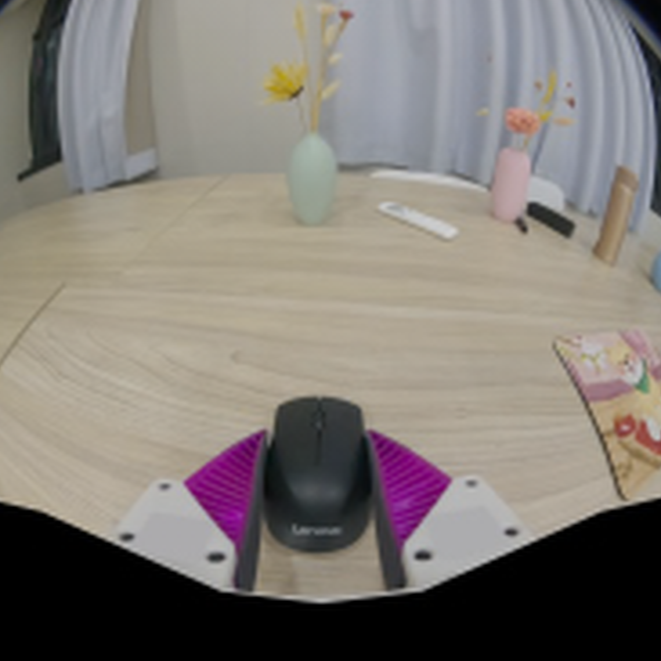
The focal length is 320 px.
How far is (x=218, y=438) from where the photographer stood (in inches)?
7.86

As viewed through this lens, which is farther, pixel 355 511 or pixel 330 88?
pixel 330 88

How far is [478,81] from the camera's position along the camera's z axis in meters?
0.72

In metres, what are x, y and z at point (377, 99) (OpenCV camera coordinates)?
(0.163, -0.763, 0.834)

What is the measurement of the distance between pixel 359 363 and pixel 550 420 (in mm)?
177

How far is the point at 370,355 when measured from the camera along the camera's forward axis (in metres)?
0.26

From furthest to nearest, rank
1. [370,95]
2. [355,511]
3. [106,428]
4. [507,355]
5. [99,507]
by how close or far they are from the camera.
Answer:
[370,95], [507,355], [106,428], [99,507], [355,511]

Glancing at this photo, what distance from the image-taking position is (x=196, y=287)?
13.04 inches

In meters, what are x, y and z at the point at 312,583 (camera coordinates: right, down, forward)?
(-0.009, 0.141, 0.131)

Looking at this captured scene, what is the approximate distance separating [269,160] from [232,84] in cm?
33.9

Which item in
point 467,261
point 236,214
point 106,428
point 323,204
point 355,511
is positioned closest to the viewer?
point 355,511

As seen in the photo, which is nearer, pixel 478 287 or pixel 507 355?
pixel 507 355

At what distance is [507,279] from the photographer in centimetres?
36.6

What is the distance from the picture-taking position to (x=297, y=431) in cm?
14.6

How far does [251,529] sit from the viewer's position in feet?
0.27

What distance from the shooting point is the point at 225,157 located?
101.3 centimetres

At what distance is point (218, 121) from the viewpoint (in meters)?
0.91

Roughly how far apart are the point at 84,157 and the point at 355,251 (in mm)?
1159

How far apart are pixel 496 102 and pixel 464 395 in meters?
1.04

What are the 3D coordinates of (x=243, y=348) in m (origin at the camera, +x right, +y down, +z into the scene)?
(-0.074, 0.016, 0.265)

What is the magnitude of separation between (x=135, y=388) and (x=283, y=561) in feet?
0.58

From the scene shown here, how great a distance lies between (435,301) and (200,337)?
0.24 meters
